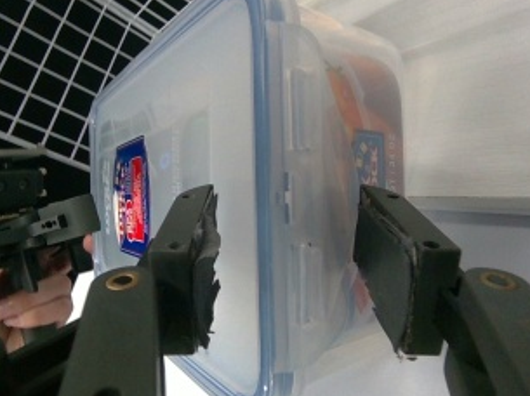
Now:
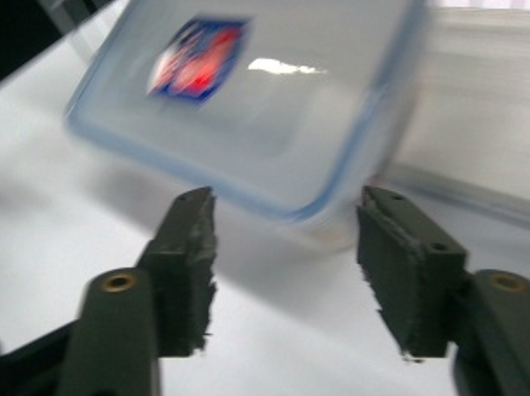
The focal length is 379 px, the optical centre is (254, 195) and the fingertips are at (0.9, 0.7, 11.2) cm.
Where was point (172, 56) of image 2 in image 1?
[118, 205]
